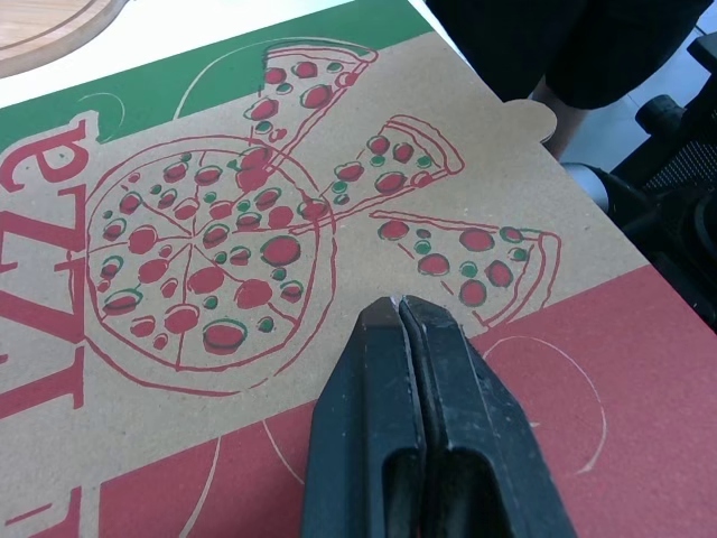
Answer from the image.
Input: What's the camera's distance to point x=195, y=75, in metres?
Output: around 0.170 m
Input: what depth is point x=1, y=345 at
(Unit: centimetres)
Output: around 11.4 cm
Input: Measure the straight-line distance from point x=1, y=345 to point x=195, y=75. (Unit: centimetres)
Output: around 11.4 cm
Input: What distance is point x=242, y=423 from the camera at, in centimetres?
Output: around 9.4 cm
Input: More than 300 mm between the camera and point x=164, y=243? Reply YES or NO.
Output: NO
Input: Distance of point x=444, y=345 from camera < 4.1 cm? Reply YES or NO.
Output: NO
